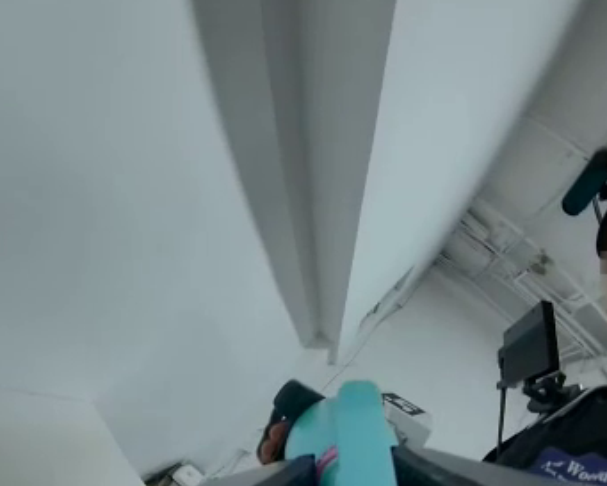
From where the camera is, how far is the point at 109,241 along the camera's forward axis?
371mm

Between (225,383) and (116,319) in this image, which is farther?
(225,383)

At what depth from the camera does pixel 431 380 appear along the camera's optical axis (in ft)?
6.69

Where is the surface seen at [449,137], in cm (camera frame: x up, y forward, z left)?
(29.1, 64.5, -36.4)

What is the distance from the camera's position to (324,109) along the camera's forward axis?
0.45 m

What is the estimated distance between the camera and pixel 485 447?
1608mm

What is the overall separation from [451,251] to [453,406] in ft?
5.12

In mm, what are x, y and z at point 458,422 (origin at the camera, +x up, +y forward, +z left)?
(-1566, 1779, -1377)

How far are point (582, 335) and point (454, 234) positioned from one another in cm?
162.1

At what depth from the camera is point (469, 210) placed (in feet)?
6.85

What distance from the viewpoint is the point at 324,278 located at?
3.153ft

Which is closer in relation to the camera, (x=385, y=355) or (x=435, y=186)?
(x=435, y=186)

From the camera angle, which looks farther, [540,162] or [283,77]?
[540,162]

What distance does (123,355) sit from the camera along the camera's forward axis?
0.50m

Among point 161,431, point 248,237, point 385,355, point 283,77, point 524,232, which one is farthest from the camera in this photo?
point 385,355

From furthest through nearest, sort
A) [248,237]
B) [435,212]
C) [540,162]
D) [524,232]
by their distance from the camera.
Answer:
1. [524,232]
2. [540,162]
3. [435,212]
4. [248,237]

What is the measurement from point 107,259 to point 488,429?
114.70 inches

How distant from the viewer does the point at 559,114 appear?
3.834 ft

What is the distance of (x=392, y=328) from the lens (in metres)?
2.36

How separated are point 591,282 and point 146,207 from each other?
2880 millimetres

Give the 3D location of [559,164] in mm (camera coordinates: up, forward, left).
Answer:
(617, 1300, -1582)

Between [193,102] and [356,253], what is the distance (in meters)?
0.48

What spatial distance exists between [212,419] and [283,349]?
1.656ft
